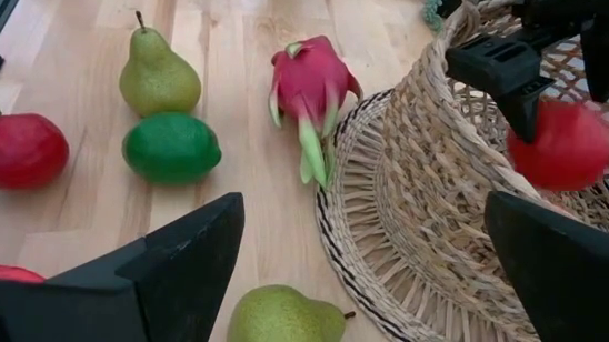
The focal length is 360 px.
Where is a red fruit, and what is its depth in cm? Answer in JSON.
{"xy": [20, 146], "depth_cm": 28.1}
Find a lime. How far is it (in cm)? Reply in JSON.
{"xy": [170, 146], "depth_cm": 31.3}
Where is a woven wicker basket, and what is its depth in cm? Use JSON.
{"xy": [422, 164], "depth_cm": 25.8}
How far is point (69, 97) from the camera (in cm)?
38.0
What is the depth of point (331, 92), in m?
0.374
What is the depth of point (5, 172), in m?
0.280
